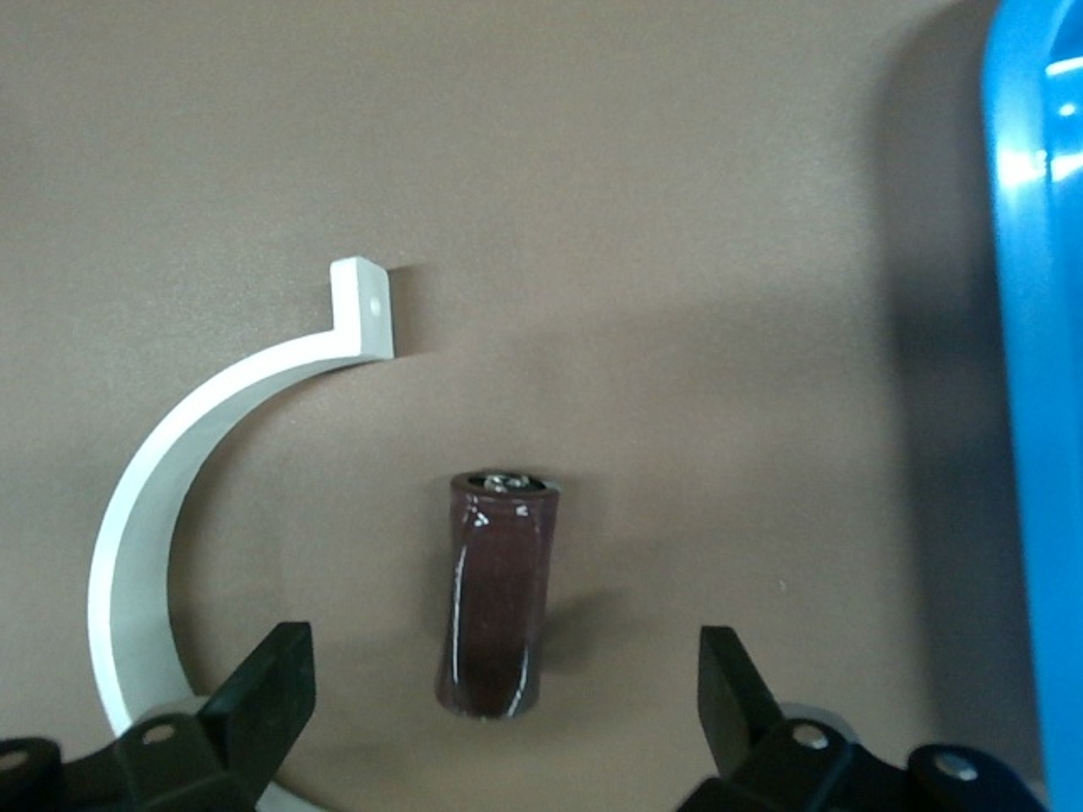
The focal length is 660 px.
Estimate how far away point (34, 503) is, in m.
0.201
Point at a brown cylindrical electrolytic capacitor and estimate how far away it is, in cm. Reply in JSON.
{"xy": [498, 594], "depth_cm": 16.8}
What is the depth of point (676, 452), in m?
0.188
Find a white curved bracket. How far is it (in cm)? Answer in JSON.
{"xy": [142, 525], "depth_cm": 18.1}
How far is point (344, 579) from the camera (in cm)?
19.8
